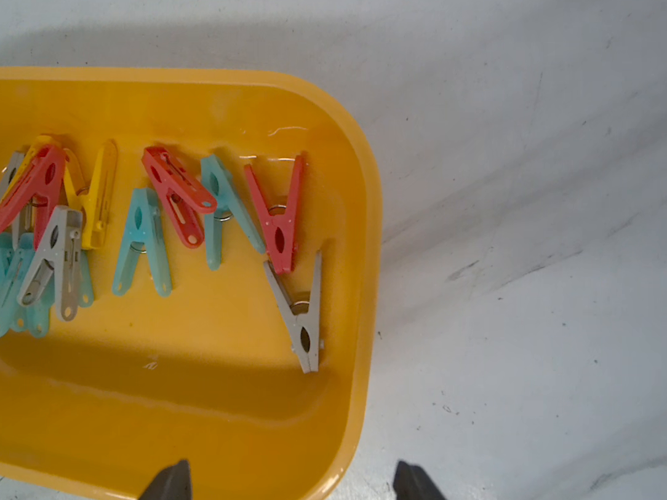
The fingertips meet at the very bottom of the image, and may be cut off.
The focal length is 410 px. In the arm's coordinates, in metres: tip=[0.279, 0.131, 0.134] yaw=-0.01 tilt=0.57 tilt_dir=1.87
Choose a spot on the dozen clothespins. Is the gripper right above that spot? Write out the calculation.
Dozen clothespins: pixel (139, 230)
Spot straight below the gripper: (339, 382)
Offset right in the picture ~ -0.108 m
Offset up in the picture ~ 0.071 m
Picture right, in the arm's axes = (cos(yaw), sin(yaw)) = (cos(-0.01), sin(-0.01)) = (1.000, -0.010)
Picture up, in the arm's axes = (-sin(yaw), cos(yaw)) = (0.010, 1.000)
Move = offset right * picture right + offset up * picture up = -0.108 * (1.000, -0.010) + 0.071 * (0.010, 1.000) = (-0.107, 0.072) m
Goal = tip + move = (0.279, 0.131) + (-0.107, 0.072) = (0.172, 0.203) m
Distance to move = sqrt((-0.107)**2 + 0.072**2) = 0.129 m
Lined up (within 0.02 m)? 0.129 >= 0.02, so no
